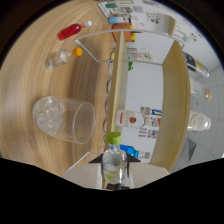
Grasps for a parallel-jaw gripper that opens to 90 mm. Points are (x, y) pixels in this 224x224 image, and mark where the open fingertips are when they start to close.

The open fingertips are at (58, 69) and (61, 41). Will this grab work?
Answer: No

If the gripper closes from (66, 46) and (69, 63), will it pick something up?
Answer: Yes

